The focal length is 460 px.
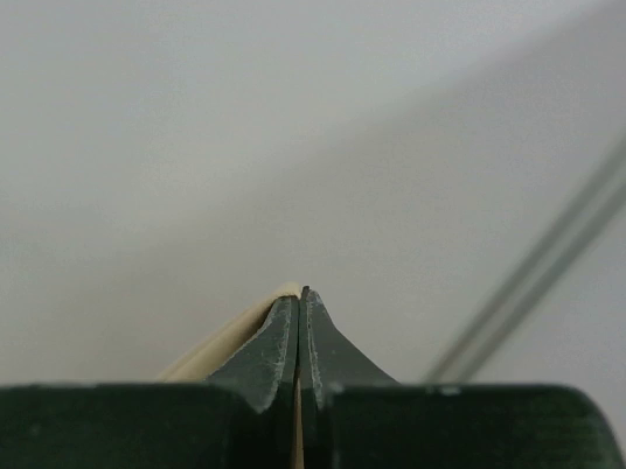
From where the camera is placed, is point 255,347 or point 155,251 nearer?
point 255,347

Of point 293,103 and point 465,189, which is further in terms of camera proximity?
point 465,189

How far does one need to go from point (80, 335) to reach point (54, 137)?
0.522 feet

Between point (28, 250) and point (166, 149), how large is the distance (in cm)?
12.4

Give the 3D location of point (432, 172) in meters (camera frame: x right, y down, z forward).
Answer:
(0.096, -0.050, 0.371)

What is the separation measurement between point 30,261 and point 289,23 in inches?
9.76

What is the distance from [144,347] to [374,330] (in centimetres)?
20.7

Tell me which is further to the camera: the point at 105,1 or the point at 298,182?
the point at 298,182

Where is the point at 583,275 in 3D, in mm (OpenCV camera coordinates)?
(225, 35, 380)

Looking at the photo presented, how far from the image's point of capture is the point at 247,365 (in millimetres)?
87

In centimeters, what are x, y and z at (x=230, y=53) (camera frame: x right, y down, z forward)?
(-5.4, -12.0, 30.1)

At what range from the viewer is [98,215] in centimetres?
32.8

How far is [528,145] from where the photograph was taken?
37.9 centimetres

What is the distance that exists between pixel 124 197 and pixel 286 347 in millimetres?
269

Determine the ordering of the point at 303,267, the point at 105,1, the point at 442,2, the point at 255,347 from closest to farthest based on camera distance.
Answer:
the point at 255,347
the point at 105,1
the point at 442,2
the point at 303,267

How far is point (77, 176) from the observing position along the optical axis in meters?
0.313

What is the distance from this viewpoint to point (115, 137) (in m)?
0.308

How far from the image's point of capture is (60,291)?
1.115 ft

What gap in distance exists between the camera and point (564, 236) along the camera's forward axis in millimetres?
387

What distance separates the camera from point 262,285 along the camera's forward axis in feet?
1.253

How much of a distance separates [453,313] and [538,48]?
240mm

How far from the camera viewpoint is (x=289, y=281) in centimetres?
38.6

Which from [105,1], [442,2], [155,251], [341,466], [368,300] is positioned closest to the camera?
[341,466]
